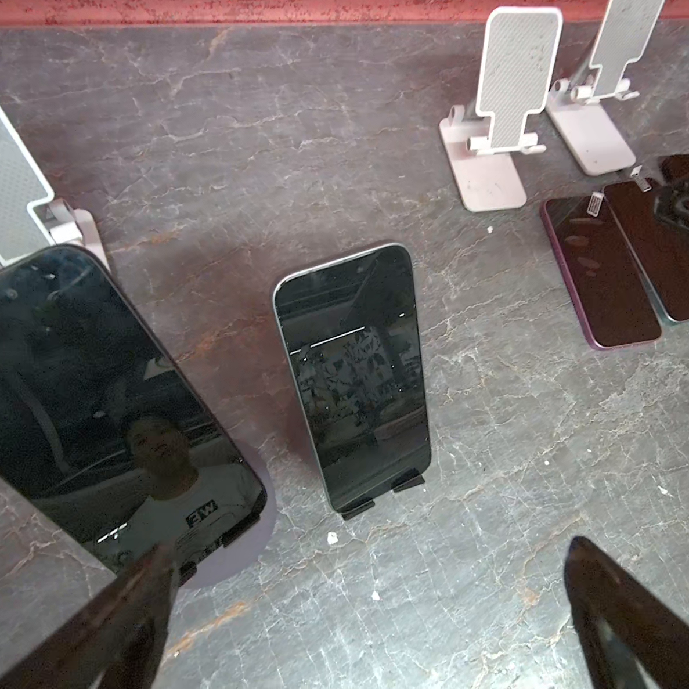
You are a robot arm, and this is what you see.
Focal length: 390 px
> Report the point-to-point distance between the smaller phone at (354, 378) and the large phone at (59, 402). Tell me briefly.
About 12.3 cm.
> is the smaller phone at (354, 378) thinner than 5 cm across
(Y/N)
N
> Given the smaller phone at (354, 378) and the large phone at (59, 402), return the one closer to the camera. Answer in a sentence.
The large phone sits closer.
